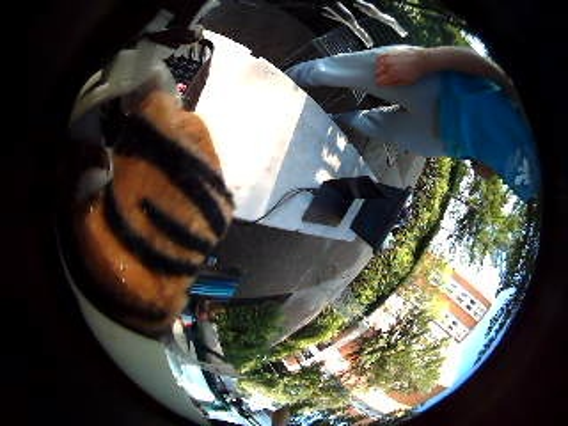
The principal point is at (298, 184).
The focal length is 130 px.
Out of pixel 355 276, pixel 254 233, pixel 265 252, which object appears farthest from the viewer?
pixel 355 276

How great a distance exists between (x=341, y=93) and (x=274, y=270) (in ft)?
6.968

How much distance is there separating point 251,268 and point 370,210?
4.381 ft

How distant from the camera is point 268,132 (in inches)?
17.90

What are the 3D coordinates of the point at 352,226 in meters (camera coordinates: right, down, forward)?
(0.446, 0.235, 1.004)

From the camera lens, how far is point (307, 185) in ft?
2.106

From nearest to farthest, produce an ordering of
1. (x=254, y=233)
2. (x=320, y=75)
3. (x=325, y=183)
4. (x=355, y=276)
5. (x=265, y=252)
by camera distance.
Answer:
(x=320, y=75) < (x=325, y=183) < (x=254, y=233) < (x=265, y=252) < (x=355, y=276)

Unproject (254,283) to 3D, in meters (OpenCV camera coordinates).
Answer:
(-0.521, 1.087, 1.468)

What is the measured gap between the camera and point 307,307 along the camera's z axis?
2.830 meters

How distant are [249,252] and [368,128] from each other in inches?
55.44

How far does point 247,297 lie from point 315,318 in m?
4.095

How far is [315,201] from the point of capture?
0.694m

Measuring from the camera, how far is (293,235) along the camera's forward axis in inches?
56.72

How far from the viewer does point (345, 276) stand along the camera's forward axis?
2.965 metres

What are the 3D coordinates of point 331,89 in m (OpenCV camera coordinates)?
(0.315, -0.967, 0.979)

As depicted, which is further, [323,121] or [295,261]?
[295,261]

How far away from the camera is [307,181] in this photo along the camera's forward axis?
63.3cm

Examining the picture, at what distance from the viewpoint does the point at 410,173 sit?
2.536 meters

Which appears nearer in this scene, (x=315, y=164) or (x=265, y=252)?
(x=315, y=164)

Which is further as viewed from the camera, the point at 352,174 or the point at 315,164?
the point at 352,174

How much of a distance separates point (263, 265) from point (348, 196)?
121.3 cm

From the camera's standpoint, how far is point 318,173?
646 mm

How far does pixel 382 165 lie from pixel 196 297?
92.95 inches
